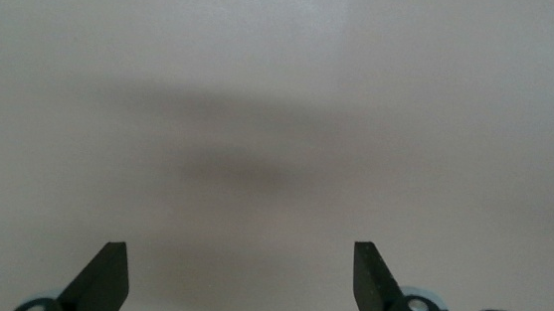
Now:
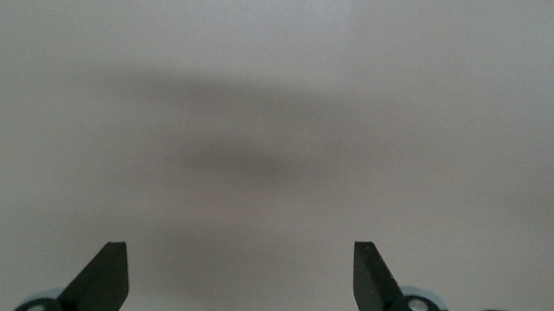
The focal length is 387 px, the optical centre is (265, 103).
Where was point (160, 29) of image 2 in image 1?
[160, 41]
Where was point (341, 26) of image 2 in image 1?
[335, 38]
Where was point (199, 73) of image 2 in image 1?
[197, 83]
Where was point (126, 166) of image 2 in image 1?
[126, 175]
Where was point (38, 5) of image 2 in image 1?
[42, 19]
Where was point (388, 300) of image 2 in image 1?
on the gripper
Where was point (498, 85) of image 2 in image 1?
[488, 95]
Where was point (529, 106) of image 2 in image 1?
[518, 115]
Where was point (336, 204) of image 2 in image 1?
[332, 211]
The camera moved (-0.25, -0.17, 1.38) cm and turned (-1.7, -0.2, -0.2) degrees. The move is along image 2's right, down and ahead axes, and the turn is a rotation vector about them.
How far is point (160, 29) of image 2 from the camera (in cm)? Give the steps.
In image 1: (160, 41)
Lens distortion: small
Without the rotation = (160, 41) rotated by (1.7, 0.2, 0.2) degrees = (161, 29)
Shift in x = 161 − 160 = 1 px, too small to triangulate
Depth ≈ 45.0 cm
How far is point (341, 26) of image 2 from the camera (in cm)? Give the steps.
In image 1: (335, 38)
Lens distortion: small
Without the rotation = (335, 38) rotated by (1.7, 0.2, 0.2) degrees = (337, 26)
Shift in x = 337 − 341 = -4 px, too small to triangulate
Depth ≈ 45.3 cm
